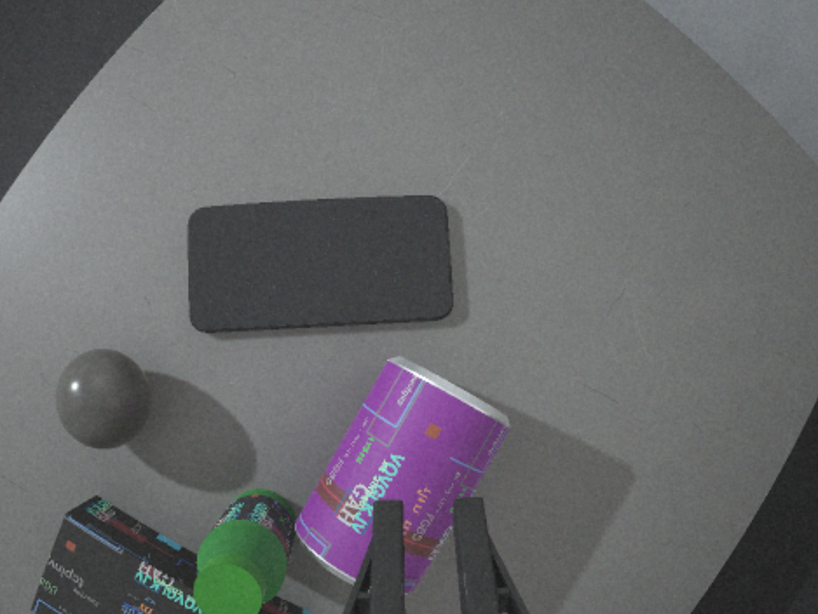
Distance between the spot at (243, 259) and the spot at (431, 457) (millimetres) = 157
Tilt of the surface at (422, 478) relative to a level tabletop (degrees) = 3
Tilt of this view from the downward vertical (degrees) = 8
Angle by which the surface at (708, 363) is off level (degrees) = 0
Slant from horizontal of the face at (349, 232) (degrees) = 0
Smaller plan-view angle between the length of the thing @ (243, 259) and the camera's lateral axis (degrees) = 3
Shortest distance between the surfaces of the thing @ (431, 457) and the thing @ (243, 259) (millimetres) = 25
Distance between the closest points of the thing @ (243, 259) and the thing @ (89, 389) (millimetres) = 39
